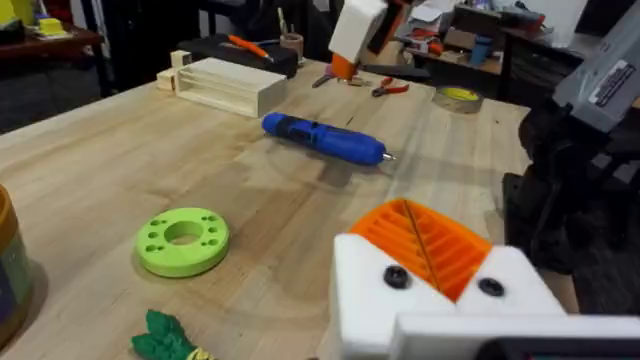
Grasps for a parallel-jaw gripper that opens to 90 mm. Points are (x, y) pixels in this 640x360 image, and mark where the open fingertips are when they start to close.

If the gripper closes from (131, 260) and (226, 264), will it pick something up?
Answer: Yes

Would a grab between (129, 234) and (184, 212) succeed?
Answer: No

